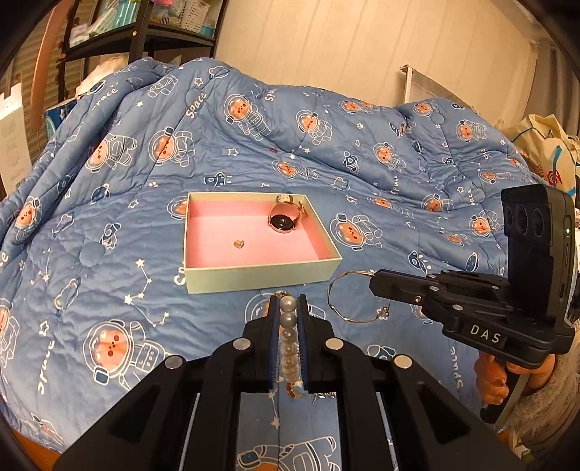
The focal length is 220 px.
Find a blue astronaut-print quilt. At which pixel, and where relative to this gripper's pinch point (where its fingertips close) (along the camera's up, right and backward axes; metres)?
[108, 253], offset (0.021, -0.261, -0.112)

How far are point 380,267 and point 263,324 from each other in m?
0.315

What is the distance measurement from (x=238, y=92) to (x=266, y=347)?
0.533 metres

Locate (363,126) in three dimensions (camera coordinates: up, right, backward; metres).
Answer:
(0.352, 0.221, -0.573)

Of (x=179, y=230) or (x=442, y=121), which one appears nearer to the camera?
(x=179, y=230)

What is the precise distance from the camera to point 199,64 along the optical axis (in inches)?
14.13

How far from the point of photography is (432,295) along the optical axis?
120mm

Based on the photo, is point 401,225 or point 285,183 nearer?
point 401,225

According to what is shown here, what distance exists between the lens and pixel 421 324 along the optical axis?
0.289 metres

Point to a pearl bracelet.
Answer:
(288,326)

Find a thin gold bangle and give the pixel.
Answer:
(347, 300)

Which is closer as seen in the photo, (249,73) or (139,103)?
(139,103)

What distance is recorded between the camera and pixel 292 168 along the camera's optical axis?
21.01 inches

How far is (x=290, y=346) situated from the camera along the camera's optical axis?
0.117 meters

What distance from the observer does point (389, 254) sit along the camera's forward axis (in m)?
0.391

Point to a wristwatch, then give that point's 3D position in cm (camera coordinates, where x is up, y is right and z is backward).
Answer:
(286, 219), at (4.3, -0.6, -38.3)

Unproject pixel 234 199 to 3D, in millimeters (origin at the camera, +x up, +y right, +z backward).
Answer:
(71, -88, -343)

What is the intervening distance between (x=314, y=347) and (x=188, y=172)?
44.5 cm

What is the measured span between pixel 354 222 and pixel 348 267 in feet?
0.387

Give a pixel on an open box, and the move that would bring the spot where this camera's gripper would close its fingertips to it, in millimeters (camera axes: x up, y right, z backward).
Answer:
(253,279), offset (-7, -42, -130)

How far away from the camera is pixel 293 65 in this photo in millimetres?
1007

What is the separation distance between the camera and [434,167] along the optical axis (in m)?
0.631
